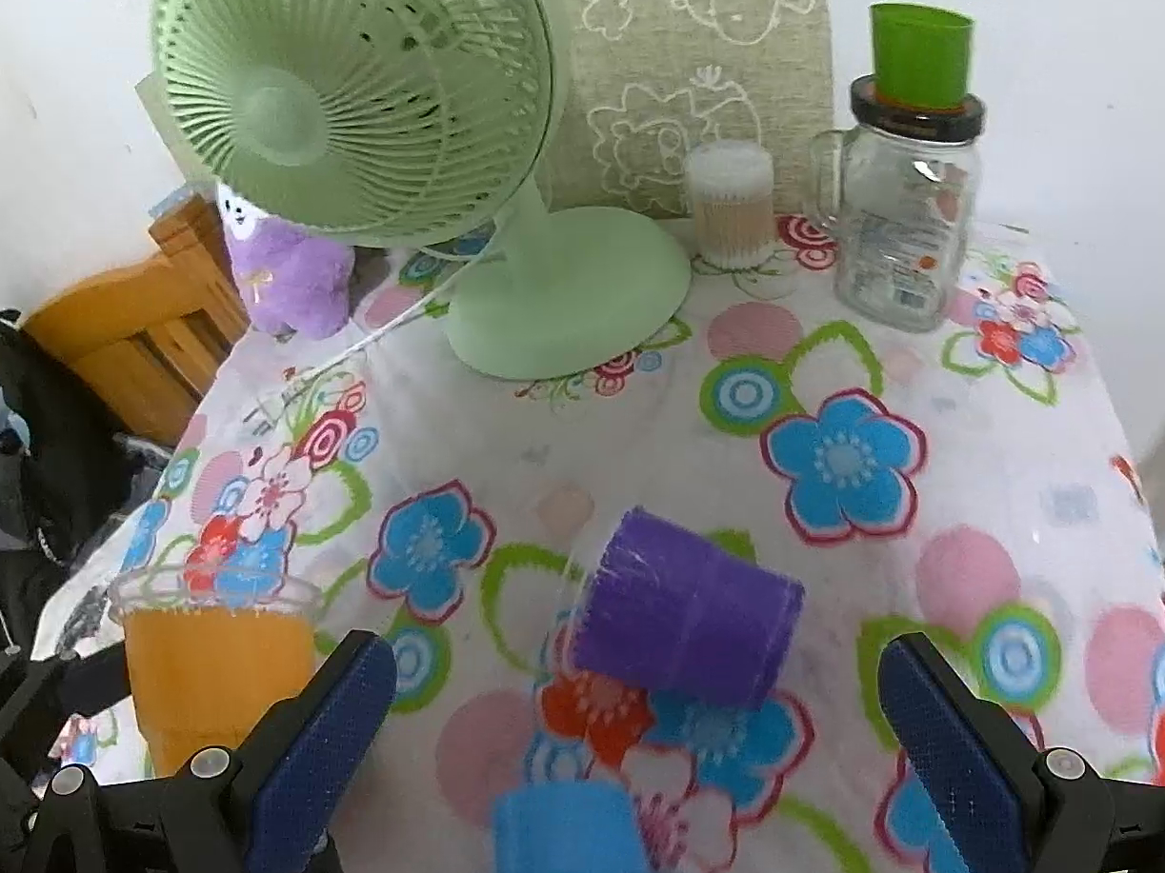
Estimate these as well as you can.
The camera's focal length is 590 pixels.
Prompt: If you traced a finger across the picture starting from its right side, would it hit the green fan after the cotton-swab jar?
Response: yes

Prompt: If the green cup at [918, 52] had been mistakenly moved to exactly where the cotton-swab jar is, which way would it need to go back in the image, right or left?
Response: right

Prompt: Suppose the image is a map with north at the top. Is the purple cup at [689, 609] north of the green fan?
Response: no

Prompt: Supposing the image were spun a quarter turn twice, would the green fan lie to the right or left of the purple cup at [689, 609]?
Response: right

Prompt: Which of the green fan or the cotton-swab jar could the wrist camera touch with a longer straight move?
Response: the cotton-swab jar

Prompt: If a function returns true when its first argument is farther from the camera, does `check(the purple cup at [689, 609], the cotton-swab jar)` return true?
Response: no

